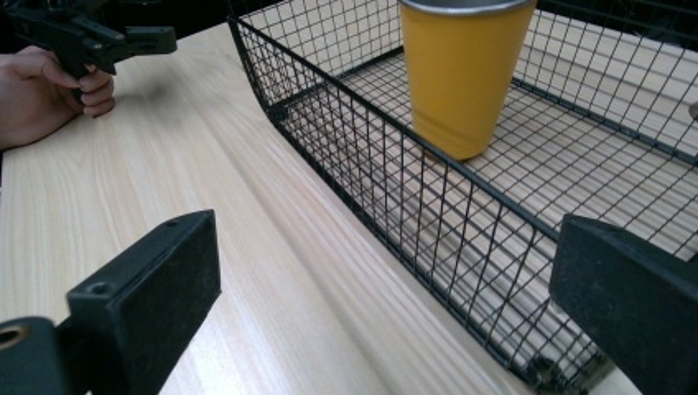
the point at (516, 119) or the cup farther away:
The point at (516, 119).
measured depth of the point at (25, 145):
37.9 centimetres.
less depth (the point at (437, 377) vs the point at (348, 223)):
The point at (437, 377).
